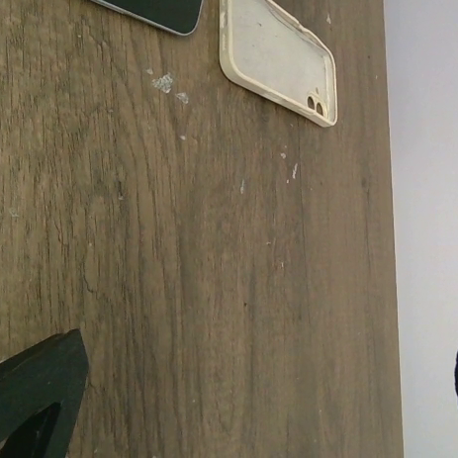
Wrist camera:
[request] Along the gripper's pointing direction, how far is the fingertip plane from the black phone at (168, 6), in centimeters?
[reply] 17.9
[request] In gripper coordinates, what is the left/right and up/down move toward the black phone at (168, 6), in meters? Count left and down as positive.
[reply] [0.062, -0.090]
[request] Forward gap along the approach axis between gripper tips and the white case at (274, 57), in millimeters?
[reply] 263
